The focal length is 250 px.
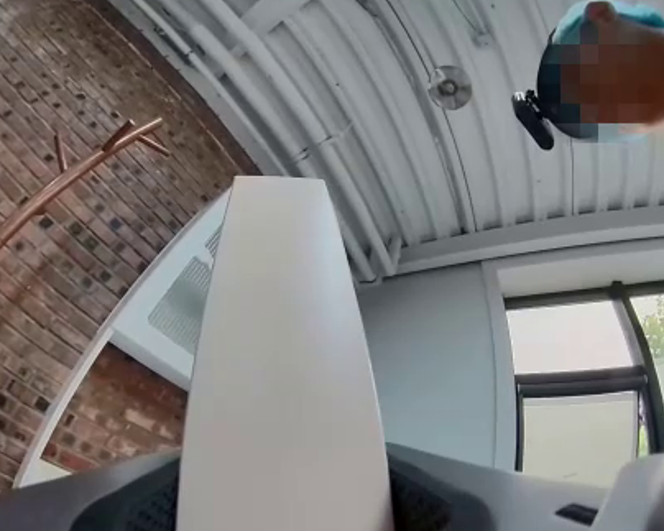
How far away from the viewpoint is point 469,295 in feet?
5.33

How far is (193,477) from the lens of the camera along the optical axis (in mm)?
52

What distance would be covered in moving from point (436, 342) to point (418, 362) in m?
0.17

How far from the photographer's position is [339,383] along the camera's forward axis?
8.9cm

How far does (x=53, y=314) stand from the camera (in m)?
0.47

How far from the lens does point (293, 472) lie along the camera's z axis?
0.06 meters

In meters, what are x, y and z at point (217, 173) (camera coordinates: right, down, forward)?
(-0.588, -0.516, 1.243)

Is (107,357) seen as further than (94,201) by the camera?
No

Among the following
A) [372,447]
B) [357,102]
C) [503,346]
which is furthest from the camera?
[357,102]

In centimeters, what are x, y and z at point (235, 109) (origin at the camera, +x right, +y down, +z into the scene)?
(-49.7, -90.2, 127.1)

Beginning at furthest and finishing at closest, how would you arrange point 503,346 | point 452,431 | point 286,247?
point 503,346
point 452,431
point 286,247

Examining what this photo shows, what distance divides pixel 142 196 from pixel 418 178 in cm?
164.2

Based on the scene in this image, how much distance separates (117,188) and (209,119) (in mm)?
761

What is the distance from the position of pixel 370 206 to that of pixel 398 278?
0.62 m

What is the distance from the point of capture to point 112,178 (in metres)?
0.76

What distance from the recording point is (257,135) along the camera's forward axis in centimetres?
136.3

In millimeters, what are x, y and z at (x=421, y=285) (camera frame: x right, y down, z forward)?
(684, 136, 1902)

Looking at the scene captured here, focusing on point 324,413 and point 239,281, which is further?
point 239,281

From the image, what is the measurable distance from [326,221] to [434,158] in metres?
1.81

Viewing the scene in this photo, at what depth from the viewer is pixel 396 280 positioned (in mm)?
2075

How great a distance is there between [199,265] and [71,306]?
0.47 meters

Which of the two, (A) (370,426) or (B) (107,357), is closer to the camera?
(A) (370,426)

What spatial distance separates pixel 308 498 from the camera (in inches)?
2.25
